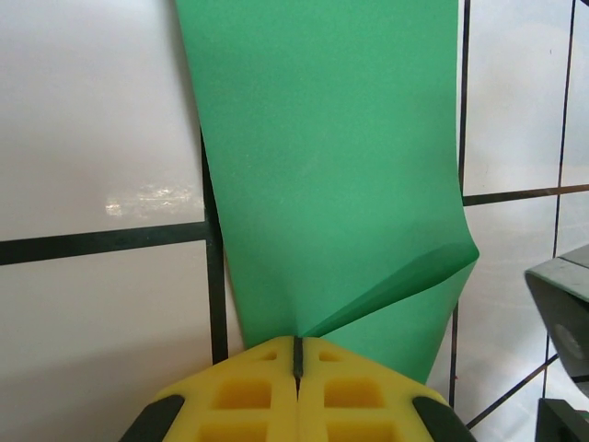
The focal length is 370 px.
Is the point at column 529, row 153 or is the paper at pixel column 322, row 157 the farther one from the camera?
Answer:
the point at column 529, row 153
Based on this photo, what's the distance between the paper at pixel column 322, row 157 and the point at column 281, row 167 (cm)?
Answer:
about 1.3 centimetres
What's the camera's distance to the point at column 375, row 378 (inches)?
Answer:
about 2.7 inches
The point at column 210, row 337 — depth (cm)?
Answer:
about 8.2 centimetres
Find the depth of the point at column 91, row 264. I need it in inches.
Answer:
about 2.6 inches
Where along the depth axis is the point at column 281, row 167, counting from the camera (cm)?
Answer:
about 8.9 centimetres
